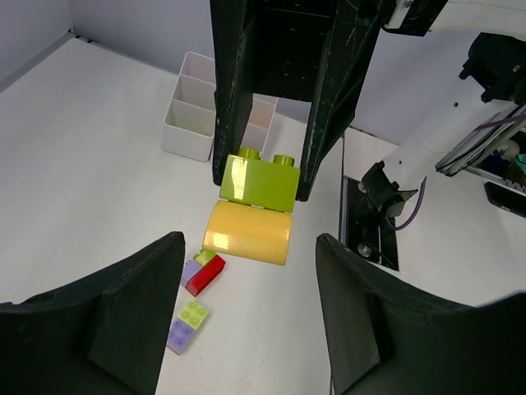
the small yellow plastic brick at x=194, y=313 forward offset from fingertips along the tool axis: 0.080 m
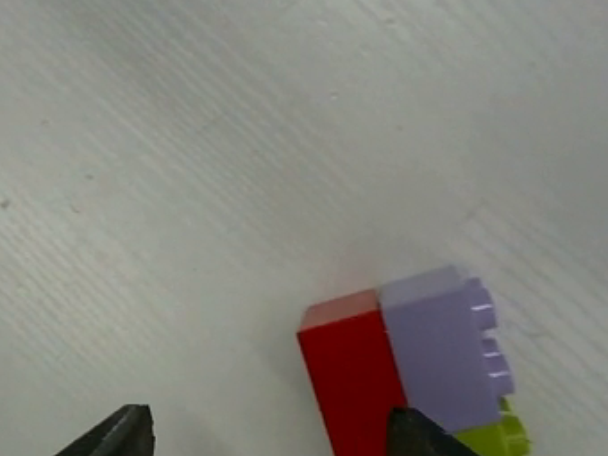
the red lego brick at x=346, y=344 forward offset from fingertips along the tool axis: 0.016 m
